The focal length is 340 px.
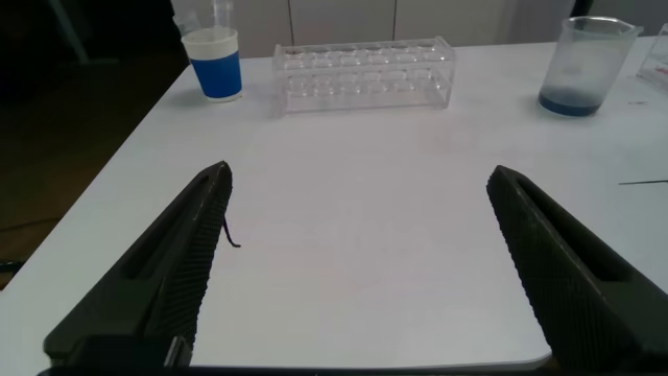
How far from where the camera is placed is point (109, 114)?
7.067ft

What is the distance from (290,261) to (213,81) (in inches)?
12.96

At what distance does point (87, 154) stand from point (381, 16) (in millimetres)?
1671

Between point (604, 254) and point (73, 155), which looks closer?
point (604, 254)

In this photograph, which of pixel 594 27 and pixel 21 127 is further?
pixel 21 127

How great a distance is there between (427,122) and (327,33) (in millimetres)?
1017

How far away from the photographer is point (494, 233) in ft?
0.961

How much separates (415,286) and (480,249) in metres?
0.069

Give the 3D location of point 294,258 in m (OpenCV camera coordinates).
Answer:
(-0.028, 0.060, 0.282)

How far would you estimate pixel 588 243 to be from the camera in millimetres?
80

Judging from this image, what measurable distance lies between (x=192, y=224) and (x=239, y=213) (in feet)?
0.810

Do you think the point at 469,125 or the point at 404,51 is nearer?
the point at 469,125

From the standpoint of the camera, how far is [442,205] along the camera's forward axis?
32.2 cm

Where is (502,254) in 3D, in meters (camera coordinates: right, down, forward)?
(0.143, 0.055, 0.276)

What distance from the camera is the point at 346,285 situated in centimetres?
26.1

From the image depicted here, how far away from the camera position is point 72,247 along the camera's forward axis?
303mm

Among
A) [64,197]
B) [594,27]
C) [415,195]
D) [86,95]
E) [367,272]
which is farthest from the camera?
[86,95]

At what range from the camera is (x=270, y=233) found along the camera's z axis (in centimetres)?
30.6

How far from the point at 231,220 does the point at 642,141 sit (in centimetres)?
47.0

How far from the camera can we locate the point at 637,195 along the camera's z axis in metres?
0.321

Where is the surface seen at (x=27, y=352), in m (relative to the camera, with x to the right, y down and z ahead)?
(-0.207, 0.114, 0.230)

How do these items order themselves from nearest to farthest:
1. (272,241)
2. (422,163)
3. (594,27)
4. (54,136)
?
(272,241)
(422,163)
(594,27)
(54,136)

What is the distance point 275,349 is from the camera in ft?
0.740
